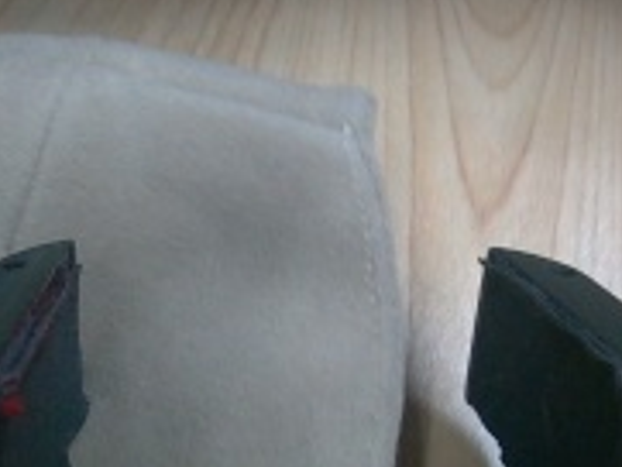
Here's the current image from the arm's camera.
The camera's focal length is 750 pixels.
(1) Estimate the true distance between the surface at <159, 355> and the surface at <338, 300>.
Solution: 2.7 centimeters.
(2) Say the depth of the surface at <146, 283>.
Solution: 10.6 centimeters.
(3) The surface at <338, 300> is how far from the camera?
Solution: 11.1 centimeters.
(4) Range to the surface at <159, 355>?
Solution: 10.1 centimeters.
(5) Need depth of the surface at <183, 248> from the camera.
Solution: 10.9 centimeters.
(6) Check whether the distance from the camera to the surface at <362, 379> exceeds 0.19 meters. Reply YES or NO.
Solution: NO.
